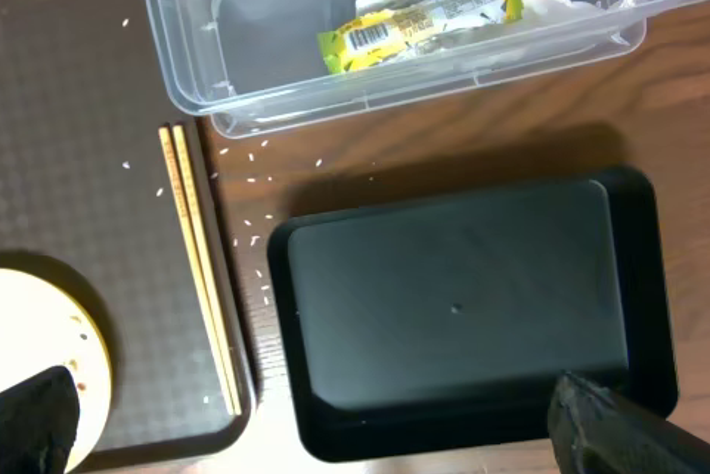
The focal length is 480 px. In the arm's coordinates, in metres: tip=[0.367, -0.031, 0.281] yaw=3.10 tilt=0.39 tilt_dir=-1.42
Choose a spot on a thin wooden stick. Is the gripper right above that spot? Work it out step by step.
Thin wooden stick: pixel (166, 132)
Going straight down, the gripper lands at: (337, 264)
Error right in the picture ≈ -0.136 m
Error up in the picture ≈ 0.103 m
Picture right, in the arm's axes = (cos(yaw), sin(yaw)) = (cos(3.10), sin(3.10)) = (-0.999, 0.042)
Picture up, in the arm's axes = (-sin(yaw), cos(yaw)) = (-0.042, -0.999)
Move = error right · picture right + error up · picture up = -0.136 · (-0.999, 0.042) + 0.103 · (-0.042, -0.999) = (0.132, -0.109) m
Target = tip + move = (0.367, -0.031) + (0.132, -0.109) = (0.499, -0.140) m
Distance to move = √(0.132² + (-0.109)²) = 0.171 m
Lined up (within 0.02 m)? 0.171 ≥ 0.02, so no
